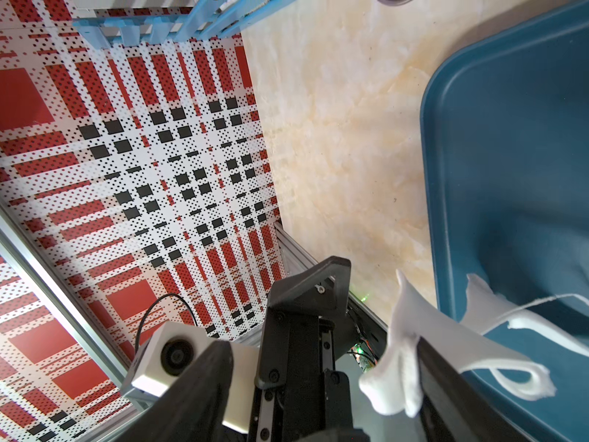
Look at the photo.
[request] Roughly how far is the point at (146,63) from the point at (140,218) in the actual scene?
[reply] ~25.1 cm
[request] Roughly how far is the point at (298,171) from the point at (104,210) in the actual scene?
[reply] ~35.0 cm
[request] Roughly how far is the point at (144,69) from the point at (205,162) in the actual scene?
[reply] ~16.5 cm
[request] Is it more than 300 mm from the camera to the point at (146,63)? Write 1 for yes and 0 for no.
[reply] 1
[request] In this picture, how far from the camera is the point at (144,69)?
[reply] ~42.4 cm
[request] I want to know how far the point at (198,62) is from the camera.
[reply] ~45.1 cm
